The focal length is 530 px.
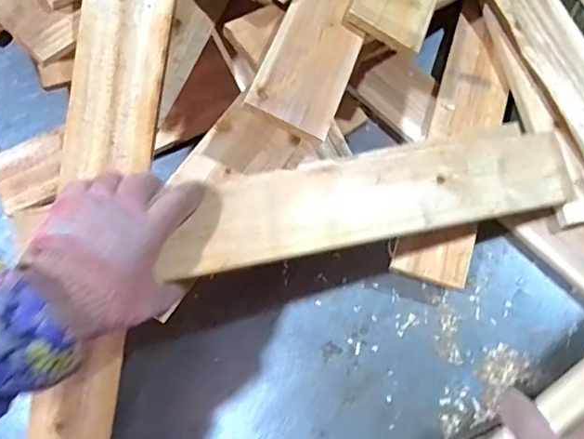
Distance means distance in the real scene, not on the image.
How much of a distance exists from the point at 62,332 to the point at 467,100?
0.491 metres

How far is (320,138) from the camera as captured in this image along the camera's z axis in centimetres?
48.1

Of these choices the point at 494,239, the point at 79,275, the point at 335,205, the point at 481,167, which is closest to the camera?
the point at 79,275

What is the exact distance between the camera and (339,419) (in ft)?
1.846

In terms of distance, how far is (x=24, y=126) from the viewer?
0.674 m

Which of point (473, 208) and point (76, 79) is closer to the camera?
point (76, 79)

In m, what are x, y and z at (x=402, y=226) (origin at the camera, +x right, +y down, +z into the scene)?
(0.104, 0.007, 0.500)

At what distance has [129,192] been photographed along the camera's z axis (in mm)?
426

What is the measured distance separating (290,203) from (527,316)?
0.304 m

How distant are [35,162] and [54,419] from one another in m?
0.294

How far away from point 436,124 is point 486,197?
11.9 cm

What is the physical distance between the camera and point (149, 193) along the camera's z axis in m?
0.438

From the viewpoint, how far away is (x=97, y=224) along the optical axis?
0.401m

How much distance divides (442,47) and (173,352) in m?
0.482

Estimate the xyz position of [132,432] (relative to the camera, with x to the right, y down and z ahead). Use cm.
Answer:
(-16.7, 22.3, 56.3)

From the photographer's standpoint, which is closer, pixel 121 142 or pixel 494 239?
pixel 121 142

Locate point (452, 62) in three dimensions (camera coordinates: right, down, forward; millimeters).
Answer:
(193, -188, 636)

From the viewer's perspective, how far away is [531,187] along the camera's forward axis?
0.545 meters

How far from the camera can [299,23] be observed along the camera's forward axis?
1.642 feet

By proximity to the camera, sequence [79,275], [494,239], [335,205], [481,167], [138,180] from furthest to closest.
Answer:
[494,239]
[481,167]
[335,205]
[138,180]
[79,275]

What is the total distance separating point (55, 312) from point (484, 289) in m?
0.437

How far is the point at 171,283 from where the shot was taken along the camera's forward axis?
45.0 centimetres
